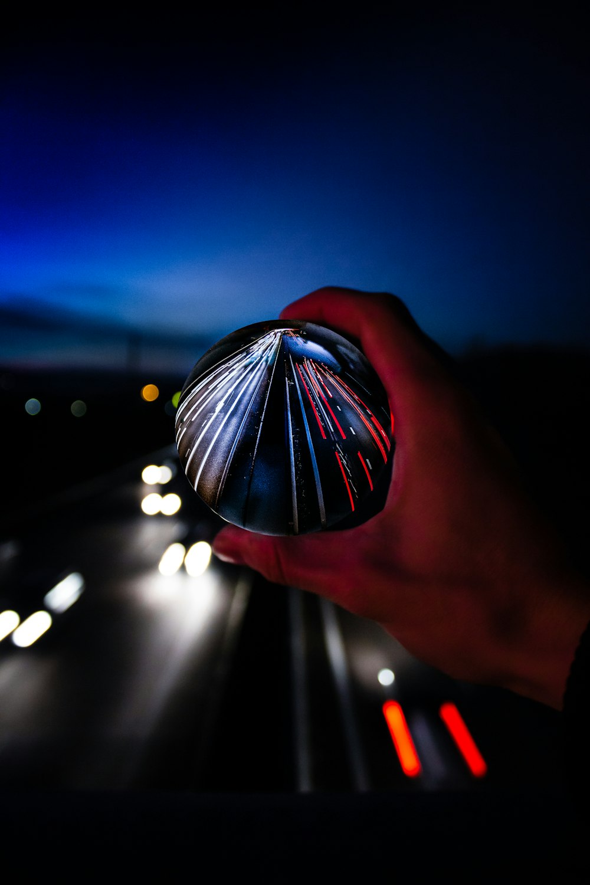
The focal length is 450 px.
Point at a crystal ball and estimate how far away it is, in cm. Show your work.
Pixel: (286, 429)
Endpoints: (197, 362), (381, 505)
Size in the image = sqrt((381 - 197)^2 + (505 - 362)^2) = 233 px
Real size: about 8.0 cm
Distance from the camera = focal length * real size / size in the image = 450 * 8.0 / 233 = 15.5 cm
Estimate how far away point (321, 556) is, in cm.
19.4
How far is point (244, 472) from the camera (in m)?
0.149
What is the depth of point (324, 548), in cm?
19.5
